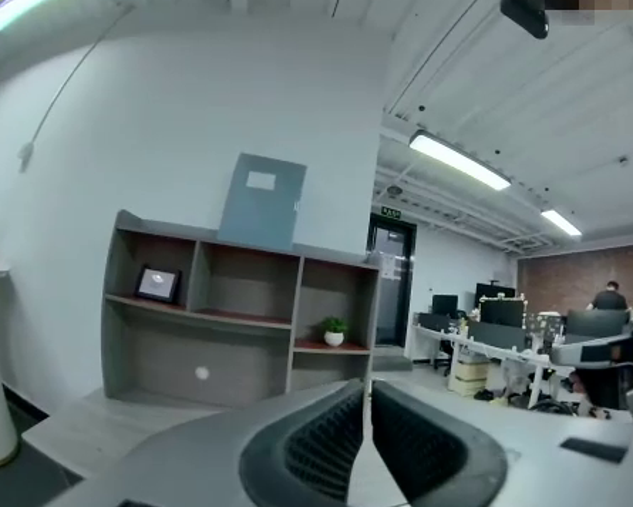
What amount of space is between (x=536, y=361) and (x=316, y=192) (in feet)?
7.98

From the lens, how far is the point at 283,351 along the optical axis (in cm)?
77.6

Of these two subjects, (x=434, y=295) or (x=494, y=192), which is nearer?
(x=494, y=192)

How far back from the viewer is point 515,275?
3778mm

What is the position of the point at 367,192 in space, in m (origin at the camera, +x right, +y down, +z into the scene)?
(0.219, -0.272, 0.920)

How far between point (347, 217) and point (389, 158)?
83.68 inches

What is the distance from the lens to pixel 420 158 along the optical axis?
90.71 inches

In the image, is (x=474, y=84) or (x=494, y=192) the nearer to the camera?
(x=474, y=84)

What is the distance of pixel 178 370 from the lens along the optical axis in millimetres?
726

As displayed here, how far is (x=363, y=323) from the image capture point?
0.75 metres

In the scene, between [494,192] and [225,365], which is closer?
[225,365]

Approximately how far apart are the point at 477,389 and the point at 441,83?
3.66 meters

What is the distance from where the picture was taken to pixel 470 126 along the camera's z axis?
65.87 inches

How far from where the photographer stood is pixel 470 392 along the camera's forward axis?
2.08 m

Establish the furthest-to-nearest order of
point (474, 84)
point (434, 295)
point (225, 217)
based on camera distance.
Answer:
point (434, 295)
point (474, 84)
point (225, 217)

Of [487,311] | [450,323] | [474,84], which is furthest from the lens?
[450,323]

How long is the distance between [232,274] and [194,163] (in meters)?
0.49

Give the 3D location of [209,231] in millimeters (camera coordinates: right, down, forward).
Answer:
(-408, -87, 816)

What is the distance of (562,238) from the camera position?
2663mm

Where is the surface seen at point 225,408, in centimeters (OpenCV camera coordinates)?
(-38.5, 58.6, 72.0)

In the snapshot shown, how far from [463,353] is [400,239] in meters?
2.21

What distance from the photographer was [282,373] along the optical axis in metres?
0.76

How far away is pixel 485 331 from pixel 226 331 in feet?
9.32
